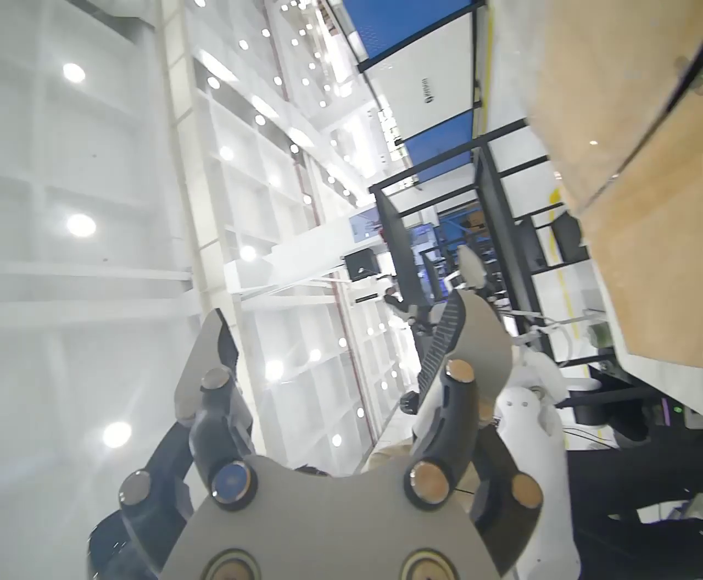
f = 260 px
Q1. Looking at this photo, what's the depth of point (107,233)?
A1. ~314.9 centimeters

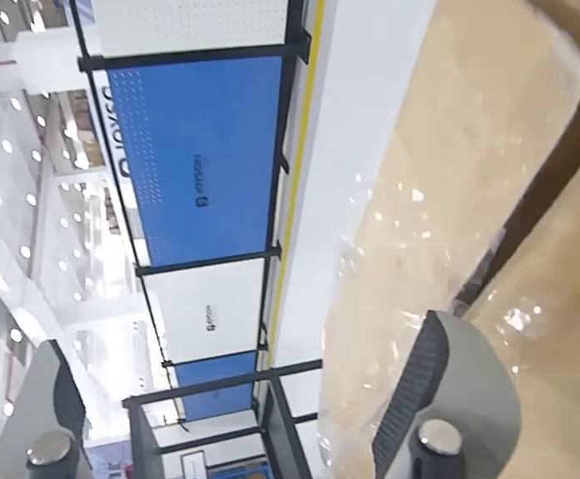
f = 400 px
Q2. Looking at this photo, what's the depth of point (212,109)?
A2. ~233.0 centimeters

